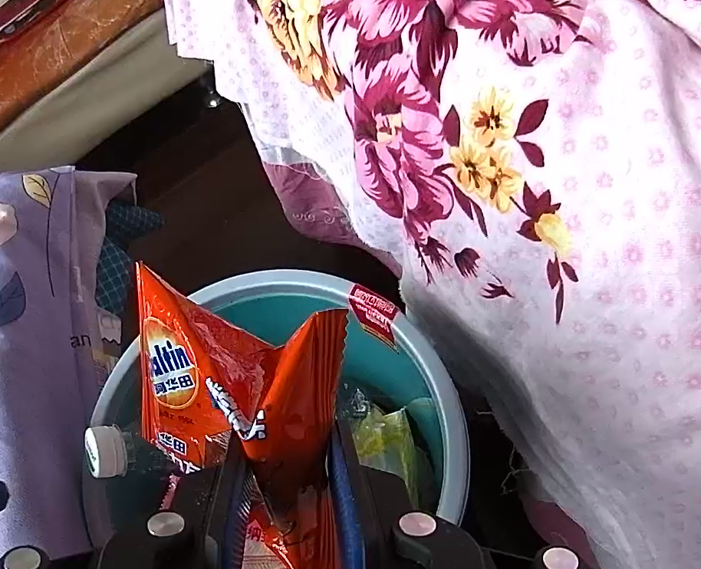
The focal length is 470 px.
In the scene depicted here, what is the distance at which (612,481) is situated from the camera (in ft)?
0.62

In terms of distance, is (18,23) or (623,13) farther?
(18,23)

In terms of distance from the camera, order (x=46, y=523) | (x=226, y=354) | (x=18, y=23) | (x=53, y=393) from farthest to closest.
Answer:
1. (x=18, y=23)
2. (x=53, y=393)
3. (x=46, y=523)
4. (x=226, y=354)

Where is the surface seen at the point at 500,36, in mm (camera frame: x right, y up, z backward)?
(66, 105, -174)

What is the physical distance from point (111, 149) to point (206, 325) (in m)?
1.22

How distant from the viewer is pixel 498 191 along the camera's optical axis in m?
0.18

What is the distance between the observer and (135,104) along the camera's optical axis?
993 mm

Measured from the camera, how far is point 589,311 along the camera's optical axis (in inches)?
6.38

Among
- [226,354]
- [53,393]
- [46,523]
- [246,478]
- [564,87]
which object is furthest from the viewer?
[53,393]

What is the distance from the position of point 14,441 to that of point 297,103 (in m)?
0.33

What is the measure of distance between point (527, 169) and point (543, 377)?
102mm

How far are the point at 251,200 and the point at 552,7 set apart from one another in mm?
914

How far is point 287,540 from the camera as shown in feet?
0.35

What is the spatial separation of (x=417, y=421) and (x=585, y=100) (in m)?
0.28

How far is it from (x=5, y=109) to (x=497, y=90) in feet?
3.53

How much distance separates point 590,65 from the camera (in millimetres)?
150

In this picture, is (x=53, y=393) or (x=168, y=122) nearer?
(x=53, y=393)

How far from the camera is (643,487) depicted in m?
0.17

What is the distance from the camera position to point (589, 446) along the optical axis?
0.647 ft

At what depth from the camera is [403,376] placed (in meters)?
0.30

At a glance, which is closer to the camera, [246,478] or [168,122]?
[246,478]

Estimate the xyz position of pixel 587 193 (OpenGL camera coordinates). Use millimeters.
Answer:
(84, 33, -150)

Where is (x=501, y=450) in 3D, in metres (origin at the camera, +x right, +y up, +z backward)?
(0.119, -0.125, -0.335)
